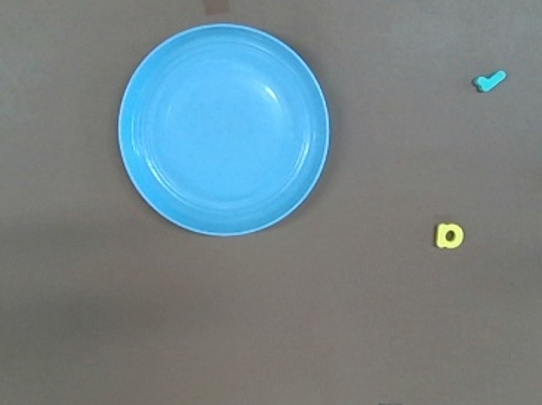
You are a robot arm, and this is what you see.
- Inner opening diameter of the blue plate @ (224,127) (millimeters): 185
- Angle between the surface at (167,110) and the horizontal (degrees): 9
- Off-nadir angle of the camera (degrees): 9
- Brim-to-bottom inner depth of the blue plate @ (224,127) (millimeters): 16
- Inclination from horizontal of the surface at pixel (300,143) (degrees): 13
